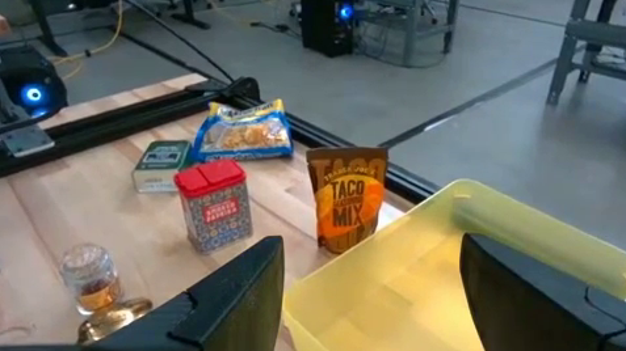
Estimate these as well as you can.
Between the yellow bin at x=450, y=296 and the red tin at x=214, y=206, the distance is 24.9 centimeters.
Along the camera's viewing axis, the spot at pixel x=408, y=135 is 247.4 centimeters out.
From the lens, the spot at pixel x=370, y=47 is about 366.8 centimeters away.
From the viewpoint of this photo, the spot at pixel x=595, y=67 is 272.5 centimeters away.
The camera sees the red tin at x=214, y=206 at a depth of 43.7 centimeters.
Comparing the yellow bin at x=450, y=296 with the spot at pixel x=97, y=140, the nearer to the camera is the yellow bin at x=450, y=296.
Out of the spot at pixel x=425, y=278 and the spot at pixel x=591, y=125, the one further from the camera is the spot at pixel x=591, y=125.
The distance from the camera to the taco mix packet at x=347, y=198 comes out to 42.3 centimeters.
